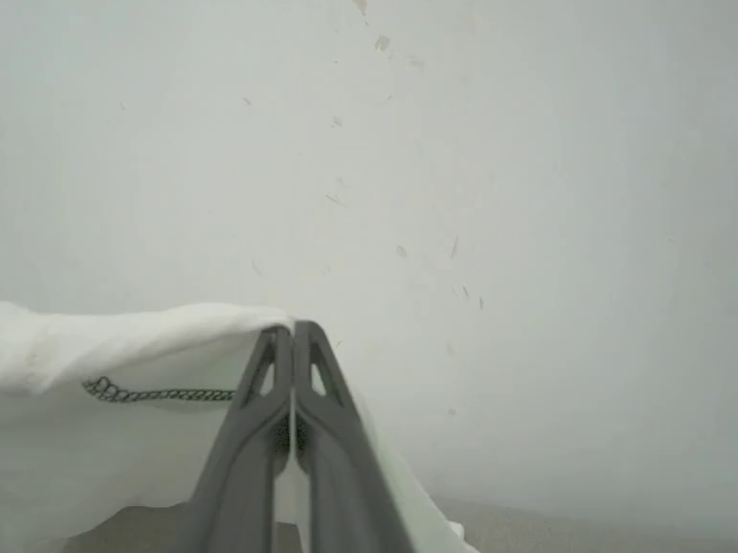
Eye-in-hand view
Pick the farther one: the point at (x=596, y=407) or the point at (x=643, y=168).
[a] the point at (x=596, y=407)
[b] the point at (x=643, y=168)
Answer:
a
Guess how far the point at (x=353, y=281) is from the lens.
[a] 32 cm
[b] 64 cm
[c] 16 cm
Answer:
b
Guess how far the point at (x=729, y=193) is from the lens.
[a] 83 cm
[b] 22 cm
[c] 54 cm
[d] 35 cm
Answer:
c
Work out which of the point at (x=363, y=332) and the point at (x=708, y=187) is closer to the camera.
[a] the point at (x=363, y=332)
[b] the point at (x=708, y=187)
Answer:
b
